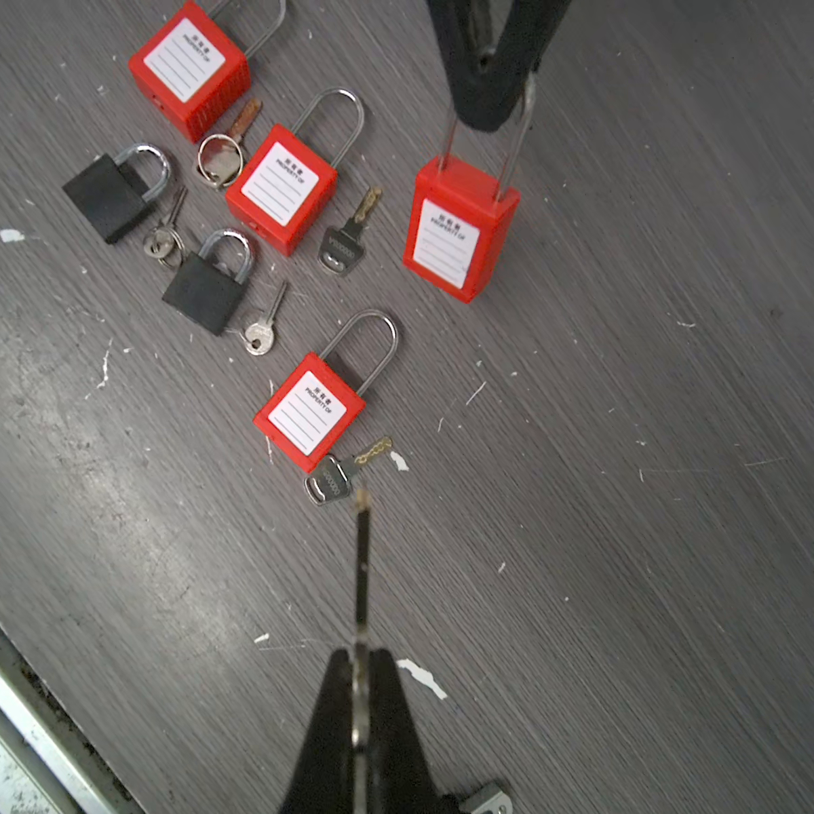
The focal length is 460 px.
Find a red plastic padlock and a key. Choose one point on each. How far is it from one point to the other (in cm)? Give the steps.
Red plastic padlock: pixel (283, 190), depth ≈ 23.1 cm
Key: pixel (342, 249), depth ≈ 25.1 cm
Difference in the image plane ≈ 3.6 cm
Depth difference = 25.1 - 23.1 = 2.0 cm
Distance = √(difference in the image plane² + depth difference²) = √(3.6² + 2.0²) = 4.1 cm
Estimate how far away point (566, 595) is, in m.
0.26
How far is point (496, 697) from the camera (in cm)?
25.8
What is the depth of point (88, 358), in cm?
23.9
